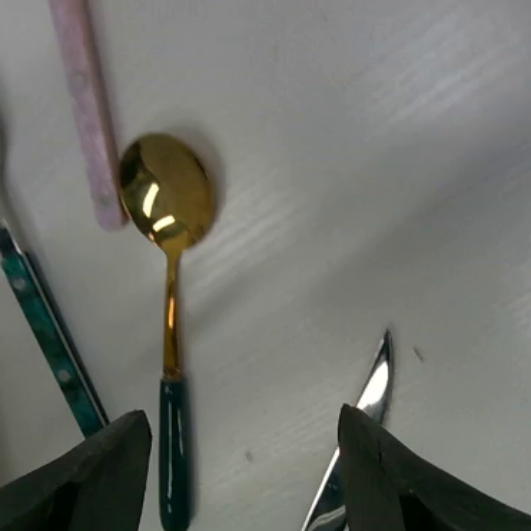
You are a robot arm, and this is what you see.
The sideways direction that takes the gripper away from the spoon at (166, 186) is right.
In image coordinates, the pink-handled utensil at (67, 22) lies on the following side of the gripper: left.
Along the image's vertical axis, the spoon at (166, 186) is displaced from the pink-handled utensil at (67, 22) in this direction: down.
